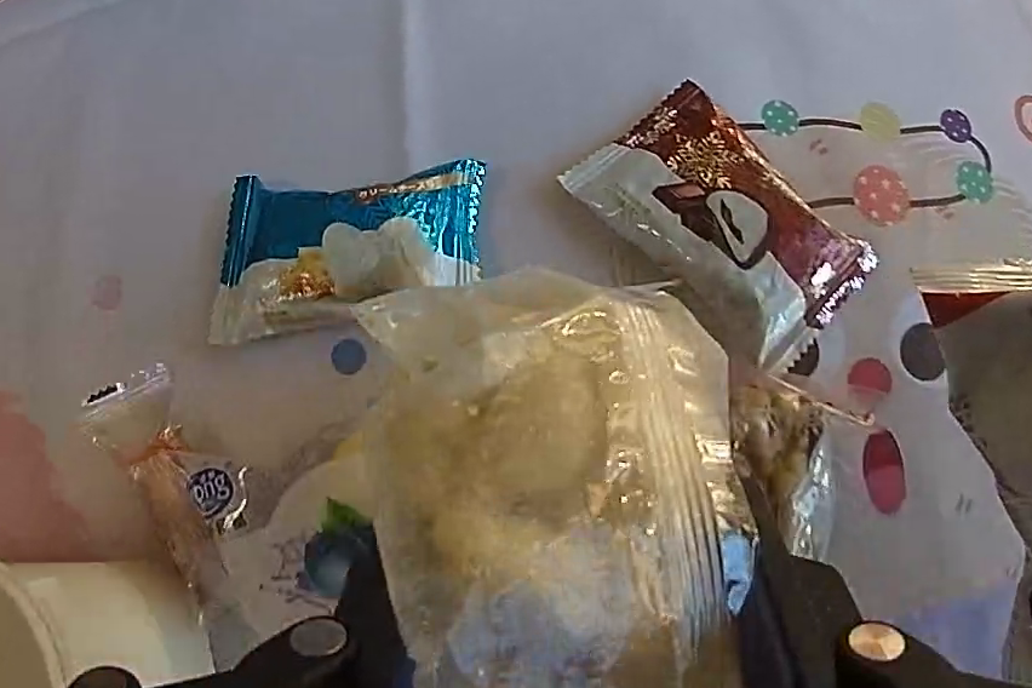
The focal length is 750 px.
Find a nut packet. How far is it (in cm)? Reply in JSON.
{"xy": [687, 188], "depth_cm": 20.4}
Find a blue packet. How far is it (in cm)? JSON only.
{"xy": [303, 253], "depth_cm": 19.2}
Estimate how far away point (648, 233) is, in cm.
20.4
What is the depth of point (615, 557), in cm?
9.0
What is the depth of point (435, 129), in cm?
22.2
